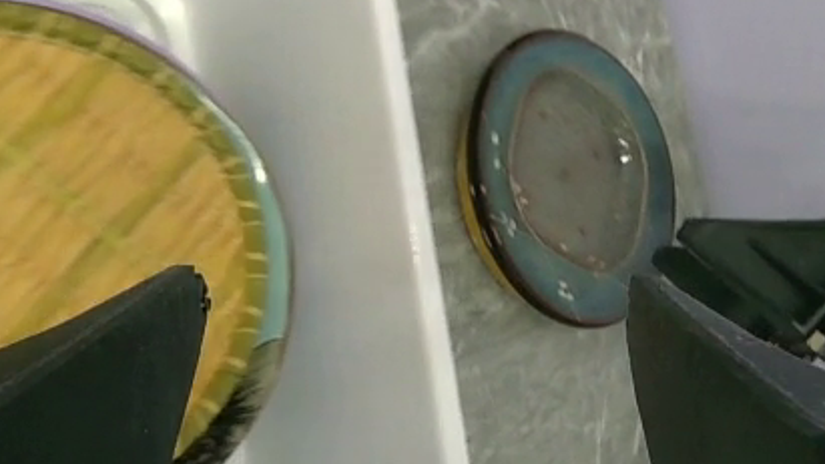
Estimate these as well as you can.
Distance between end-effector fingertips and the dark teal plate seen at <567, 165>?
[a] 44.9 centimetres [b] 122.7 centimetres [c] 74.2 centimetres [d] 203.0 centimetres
[a]
